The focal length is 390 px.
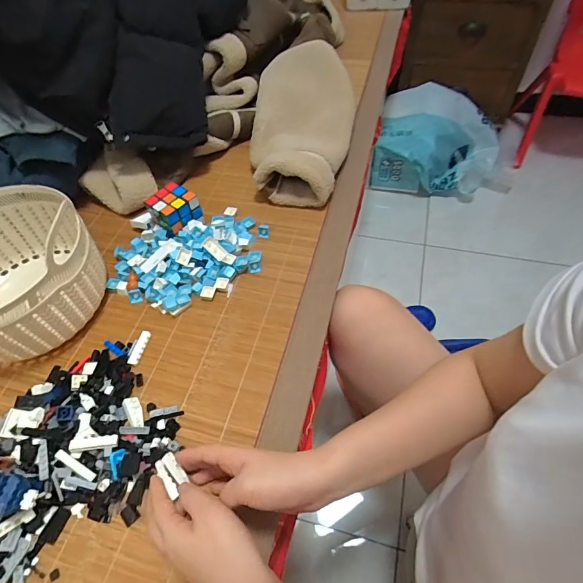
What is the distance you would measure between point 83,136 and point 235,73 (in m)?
0.321

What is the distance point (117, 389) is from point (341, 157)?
0.517m

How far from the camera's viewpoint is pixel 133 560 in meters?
0.381

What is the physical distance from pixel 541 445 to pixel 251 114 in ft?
2.320

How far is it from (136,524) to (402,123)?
1.288 meters

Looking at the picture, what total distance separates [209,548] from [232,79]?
0.772m

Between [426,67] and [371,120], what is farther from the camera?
[426,67]

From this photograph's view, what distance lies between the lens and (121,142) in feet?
2.068

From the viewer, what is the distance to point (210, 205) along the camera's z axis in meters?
0.678

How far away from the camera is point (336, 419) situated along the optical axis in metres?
1.139

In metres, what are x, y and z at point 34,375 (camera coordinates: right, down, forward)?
(-0.332, 0.108, 0.505)

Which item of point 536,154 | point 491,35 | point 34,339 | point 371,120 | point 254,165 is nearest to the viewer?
point 34,339

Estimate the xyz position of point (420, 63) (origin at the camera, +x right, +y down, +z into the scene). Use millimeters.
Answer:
(425, -750, 1287)

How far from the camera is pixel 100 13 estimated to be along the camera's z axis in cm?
57.8

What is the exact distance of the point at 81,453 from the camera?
16.75 inches

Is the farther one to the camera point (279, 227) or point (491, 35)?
point (491, 35)

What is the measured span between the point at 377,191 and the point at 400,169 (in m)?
0.115

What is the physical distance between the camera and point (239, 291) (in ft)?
1.839

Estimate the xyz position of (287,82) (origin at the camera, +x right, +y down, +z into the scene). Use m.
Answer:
(-0.008, -0.399, 0.745)

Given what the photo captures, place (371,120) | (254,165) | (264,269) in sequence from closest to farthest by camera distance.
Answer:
(264,269), (254,165), (371,120)

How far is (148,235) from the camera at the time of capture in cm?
62.3

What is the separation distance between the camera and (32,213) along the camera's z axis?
57.6 cm
